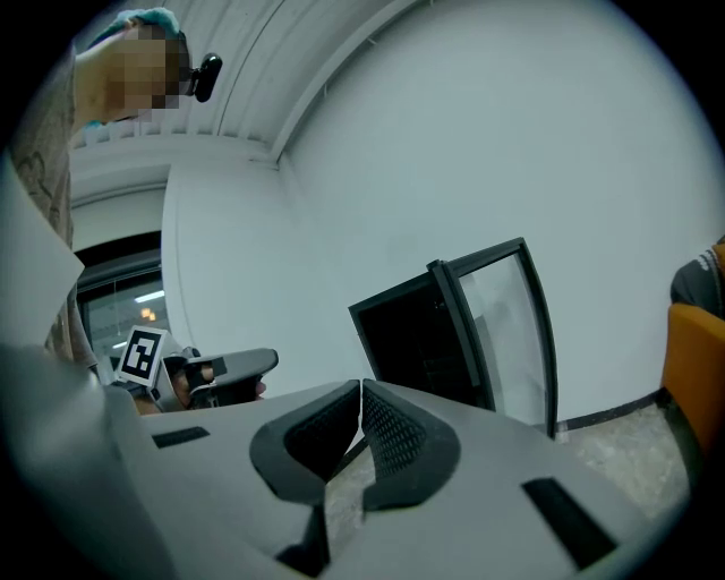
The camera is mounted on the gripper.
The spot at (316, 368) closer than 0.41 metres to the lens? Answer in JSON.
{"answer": false}
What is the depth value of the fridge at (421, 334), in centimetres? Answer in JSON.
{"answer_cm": 73.7}
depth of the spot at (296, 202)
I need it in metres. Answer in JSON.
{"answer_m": 1.301}
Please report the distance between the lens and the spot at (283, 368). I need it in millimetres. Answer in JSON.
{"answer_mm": 914}
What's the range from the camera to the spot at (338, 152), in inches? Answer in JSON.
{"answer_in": 39.5}
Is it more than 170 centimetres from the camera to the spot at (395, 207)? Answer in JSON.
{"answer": false}
